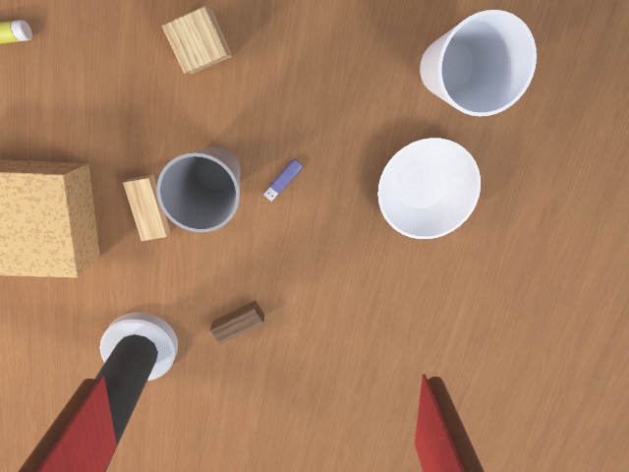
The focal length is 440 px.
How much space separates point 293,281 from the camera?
0.543 metres

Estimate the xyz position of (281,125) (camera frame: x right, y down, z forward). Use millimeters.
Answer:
(-36, -119, 478)

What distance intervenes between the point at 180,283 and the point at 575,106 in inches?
19.45

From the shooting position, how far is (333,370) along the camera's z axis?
1.937 feet

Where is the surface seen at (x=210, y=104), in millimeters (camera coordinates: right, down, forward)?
(-109, -138, 467)

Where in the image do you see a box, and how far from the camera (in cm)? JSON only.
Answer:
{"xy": [46, 219], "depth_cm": 44.2}

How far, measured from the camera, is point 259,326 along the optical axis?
22.13 inches

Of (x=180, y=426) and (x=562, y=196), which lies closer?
(x=562, y=196)

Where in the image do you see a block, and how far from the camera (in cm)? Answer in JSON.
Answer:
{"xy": [197, 40], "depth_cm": 40.6}

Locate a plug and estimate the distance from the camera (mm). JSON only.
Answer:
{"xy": [283, 179], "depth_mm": 491}

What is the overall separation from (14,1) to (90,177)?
178 mm

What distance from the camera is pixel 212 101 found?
46.6cm

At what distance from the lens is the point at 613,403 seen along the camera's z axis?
634mm

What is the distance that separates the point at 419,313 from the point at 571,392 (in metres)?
0.265

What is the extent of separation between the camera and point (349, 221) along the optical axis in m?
0.520

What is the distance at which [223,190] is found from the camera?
1.611ft

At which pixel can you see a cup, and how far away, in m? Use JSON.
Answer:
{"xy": [200, 189], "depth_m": 0.479}

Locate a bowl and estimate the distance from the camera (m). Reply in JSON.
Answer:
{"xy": [428, 188], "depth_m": 0.506}

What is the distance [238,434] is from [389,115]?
47.0 centimetres

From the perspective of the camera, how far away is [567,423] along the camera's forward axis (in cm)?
64.2

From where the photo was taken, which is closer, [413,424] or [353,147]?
[353,147]
